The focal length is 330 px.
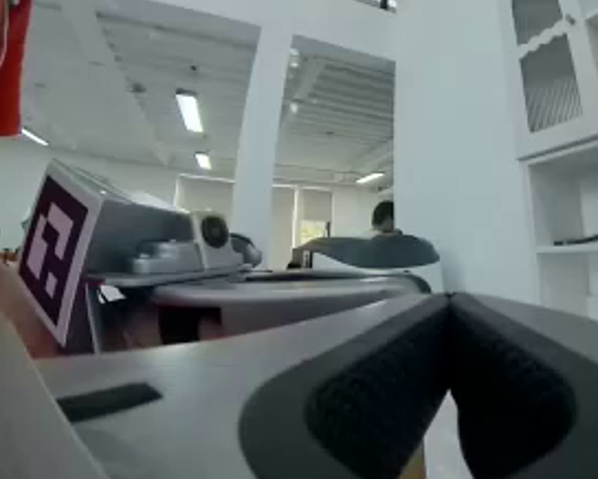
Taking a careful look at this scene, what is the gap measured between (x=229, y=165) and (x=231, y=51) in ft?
10.90

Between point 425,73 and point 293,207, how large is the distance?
4.38m

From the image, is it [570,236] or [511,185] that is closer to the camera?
[570,236]

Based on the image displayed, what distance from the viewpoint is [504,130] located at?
1067 mm

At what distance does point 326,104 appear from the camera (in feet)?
10.76

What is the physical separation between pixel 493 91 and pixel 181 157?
5.87 meters

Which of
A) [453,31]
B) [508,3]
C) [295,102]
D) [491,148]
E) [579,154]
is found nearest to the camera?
[579,154]

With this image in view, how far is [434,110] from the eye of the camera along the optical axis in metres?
1.58

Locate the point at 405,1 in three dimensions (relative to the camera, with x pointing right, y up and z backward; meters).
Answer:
(0.654, 1.738, -1.968)

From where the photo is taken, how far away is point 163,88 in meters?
3.68

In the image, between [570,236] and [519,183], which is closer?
[570,236]

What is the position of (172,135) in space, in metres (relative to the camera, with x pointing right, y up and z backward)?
(-1.982, 1.439, -5.255)

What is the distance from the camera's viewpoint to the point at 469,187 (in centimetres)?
131.5

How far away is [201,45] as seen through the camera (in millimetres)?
2664

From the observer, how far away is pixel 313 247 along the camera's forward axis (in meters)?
1.46

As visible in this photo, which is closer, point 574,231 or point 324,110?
point 574,231

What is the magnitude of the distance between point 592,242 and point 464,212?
807 millimetres

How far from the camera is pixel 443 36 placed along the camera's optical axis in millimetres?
1474

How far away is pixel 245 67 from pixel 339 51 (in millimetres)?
1110

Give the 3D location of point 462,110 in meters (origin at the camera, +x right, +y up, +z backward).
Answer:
(0.728, 0.576, -1.333)

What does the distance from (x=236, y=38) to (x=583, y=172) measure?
2264mm

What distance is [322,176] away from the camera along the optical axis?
18.770 feet

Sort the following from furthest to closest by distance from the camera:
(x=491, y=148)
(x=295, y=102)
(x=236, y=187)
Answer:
(x=295, y=102), (x=236, y=187), (x=491, y=148)
